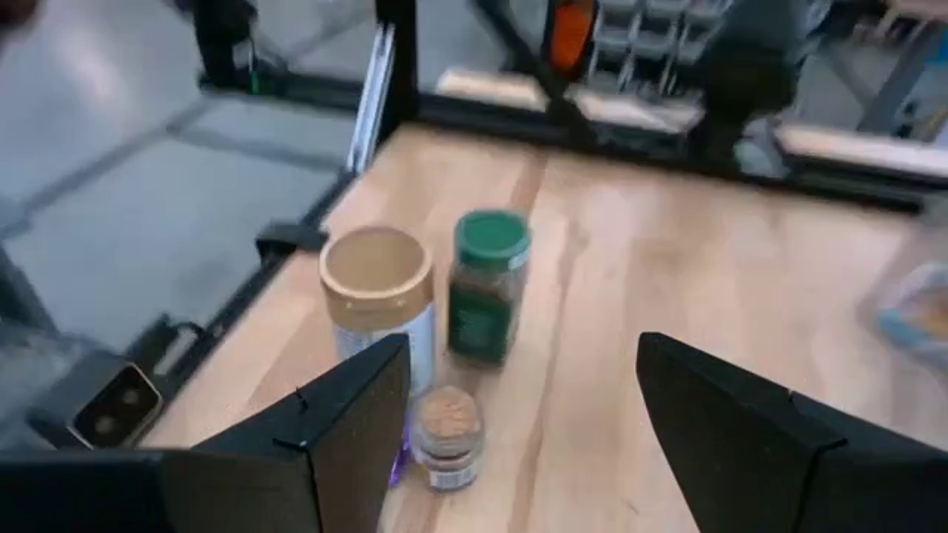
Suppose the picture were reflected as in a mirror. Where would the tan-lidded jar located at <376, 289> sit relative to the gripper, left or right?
Right
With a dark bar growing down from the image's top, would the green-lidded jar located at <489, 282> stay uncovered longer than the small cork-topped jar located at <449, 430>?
No
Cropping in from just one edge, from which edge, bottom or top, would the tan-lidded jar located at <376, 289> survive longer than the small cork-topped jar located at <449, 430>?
Bottom
